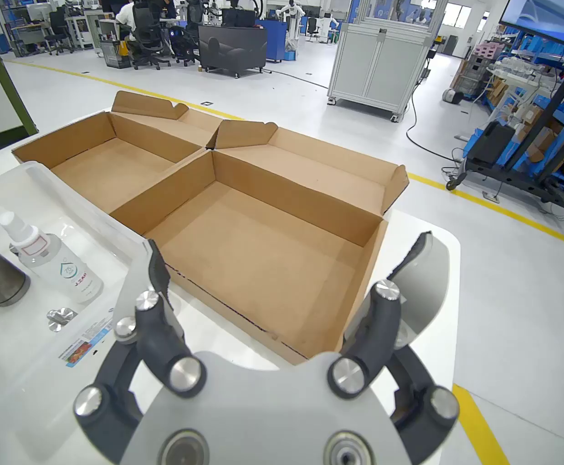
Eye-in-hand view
> I'm trying to tell which is farther from the camera, the spot at pixel <377, 176> or the spot at pixel <59, 78>.
The spot at pixel <59, 78>.
> Could you figure out which of the spot at pixel <319, 22> and the spot at pixel <143, 78> is farther away?
The spot at pixel <319, 22>.
> In three-dimensional space, how far apart are the spot at pixel <319, 22> and the spot at pixel <230, 12>? Give it in centimeters. Round it. Say it as you would aloud.
Three hundred thirty-one centimetres.
> Say the depth of the spot at pixel <241, 104>. Give it in centimeters. Round it. Say it as you would aloud.
Two hundred thirty-nine centimetres.
> Range to the spot at pixel <230, 12>? Give it in centimeters. Round it. Say it as you would aloud.
Two hundred seventy-six centimetres.
> Using depth, how far is the spot at pixel <241, 104> from the spot at pixel <59, 78>? Give it in centimeters. Round it. Say it as you would aloud.
Two hundred eighty-one centimetres.
> Compute the depth of the spot at pixel <200, 14> in camera coordinates. Give it in centimeters. Round it. Say it as you would aloud.
Three hundred seventeen centimetres.
